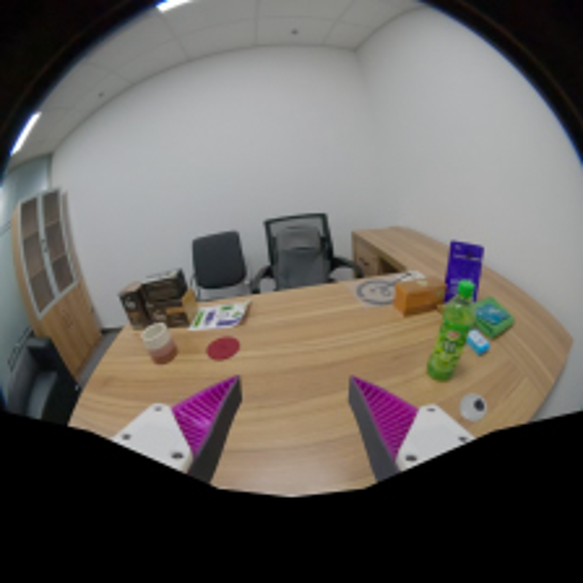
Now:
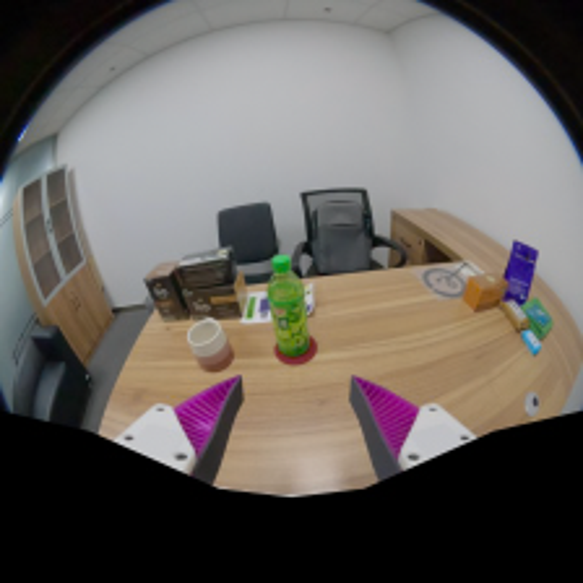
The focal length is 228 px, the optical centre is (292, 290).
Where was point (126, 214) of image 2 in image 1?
[113, 240]
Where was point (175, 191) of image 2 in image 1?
[156, 220]
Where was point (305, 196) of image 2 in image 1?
[268, 224]
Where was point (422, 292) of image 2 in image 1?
[352, 302]
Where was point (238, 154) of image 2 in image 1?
[210, 186]
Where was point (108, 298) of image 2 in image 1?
[97, 319]
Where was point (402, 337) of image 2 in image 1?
[316, 339]
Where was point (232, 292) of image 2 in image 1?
[181, 304]
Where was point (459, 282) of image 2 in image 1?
[394, 290]
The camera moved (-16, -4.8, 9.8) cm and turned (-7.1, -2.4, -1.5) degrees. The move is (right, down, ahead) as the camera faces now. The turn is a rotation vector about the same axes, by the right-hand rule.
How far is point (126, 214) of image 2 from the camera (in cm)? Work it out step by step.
In image 1: (113, 240)
Lens distortion: too large to triangulate
Depth by eye ≈ 145.3 cm
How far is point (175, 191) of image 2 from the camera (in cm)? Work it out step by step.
In image 1: (156, 220)
Lens distortion: too large to triangulate
Depth by eye ≈ 141.5 cm
